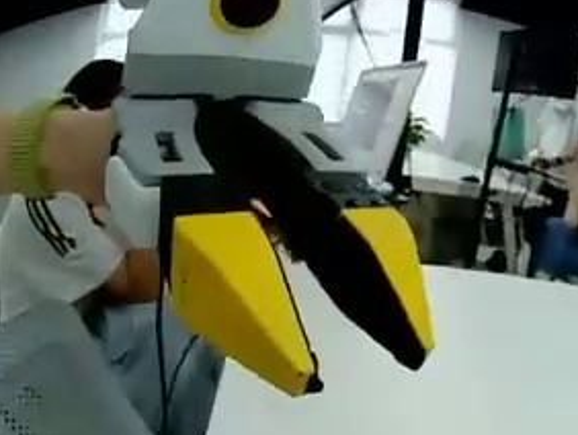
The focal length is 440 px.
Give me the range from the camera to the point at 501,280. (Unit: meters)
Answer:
Approximately 0.684 meters
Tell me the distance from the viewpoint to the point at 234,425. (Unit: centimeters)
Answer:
Approximately 31.6 centimeters
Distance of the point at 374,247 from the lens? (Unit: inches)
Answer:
Approximately 4.3 inches
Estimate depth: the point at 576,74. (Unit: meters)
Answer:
Approximately 1.477 meters
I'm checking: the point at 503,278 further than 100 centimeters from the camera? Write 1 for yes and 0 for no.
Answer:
0
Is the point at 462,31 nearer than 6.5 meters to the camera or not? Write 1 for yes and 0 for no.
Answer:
1
